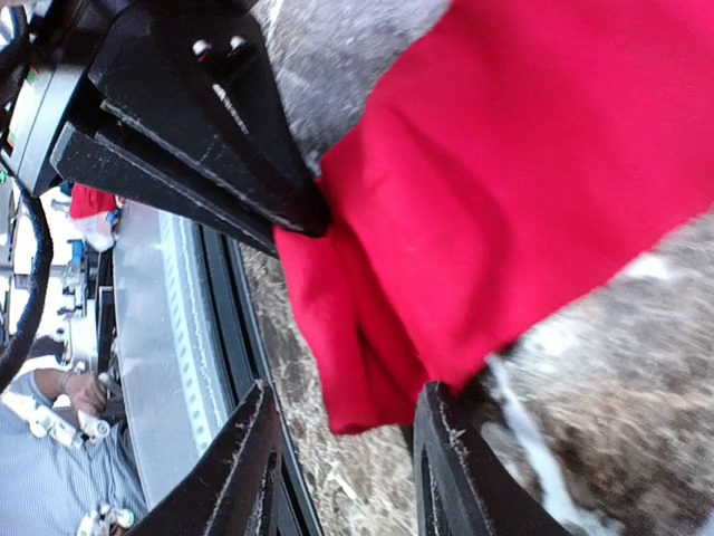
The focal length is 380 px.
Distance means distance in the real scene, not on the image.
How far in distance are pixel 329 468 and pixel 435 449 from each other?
75mm

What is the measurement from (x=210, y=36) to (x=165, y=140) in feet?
0.120

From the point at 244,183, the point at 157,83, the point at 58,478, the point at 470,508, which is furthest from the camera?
the point at 58,478

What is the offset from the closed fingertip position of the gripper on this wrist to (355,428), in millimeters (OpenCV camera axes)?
(1, 12, 15)

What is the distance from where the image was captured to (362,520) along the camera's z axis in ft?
0.361

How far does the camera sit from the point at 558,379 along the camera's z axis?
6.8 cm

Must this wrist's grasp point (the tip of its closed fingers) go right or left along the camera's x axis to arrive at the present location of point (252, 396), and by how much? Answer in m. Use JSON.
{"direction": "left", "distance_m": 0.019}

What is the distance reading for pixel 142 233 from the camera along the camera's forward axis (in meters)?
0.371

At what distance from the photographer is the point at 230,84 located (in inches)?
4.29

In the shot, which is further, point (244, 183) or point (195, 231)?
point (195, 231)

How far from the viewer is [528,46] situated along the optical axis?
67 millimetres

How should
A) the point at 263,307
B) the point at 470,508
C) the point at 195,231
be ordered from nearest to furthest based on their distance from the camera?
1. the point at 470,508
2. the point at 263,307
3. the point at 195,231

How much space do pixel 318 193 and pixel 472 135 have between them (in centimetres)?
5.0

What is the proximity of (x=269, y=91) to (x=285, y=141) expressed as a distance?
0.056 ft

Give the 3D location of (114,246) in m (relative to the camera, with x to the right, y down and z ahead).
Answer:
(-0.409, -0.040, 0.591)

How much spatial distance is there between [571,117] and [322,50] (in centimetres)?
10.4

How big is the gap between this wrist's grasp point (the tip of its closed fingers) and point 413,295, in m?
0.029

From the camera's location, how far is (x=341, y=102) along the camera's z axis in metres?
0.123

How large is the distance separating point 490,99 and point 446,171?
0.020 m

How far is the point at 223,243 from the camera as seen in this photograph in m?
0.200

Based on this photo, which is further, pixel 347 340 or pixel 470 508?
pixel 347 340

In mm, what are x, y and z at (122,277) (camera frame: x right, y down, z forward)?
(-328, 12, 496)

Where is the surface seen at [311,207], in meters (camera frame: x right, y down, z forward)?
(-0.010, -0.018, 0.108)

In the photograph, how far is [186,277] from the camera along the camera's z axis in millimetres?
236

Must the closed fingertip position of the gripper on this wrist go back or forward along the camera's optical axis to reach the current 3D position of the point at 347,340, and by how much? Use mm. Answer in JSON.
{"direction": "forward", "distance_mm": 18}

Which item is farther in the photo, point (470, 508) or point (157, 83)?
point (157, 83)

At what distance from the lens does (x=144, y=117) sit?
0.073 meters
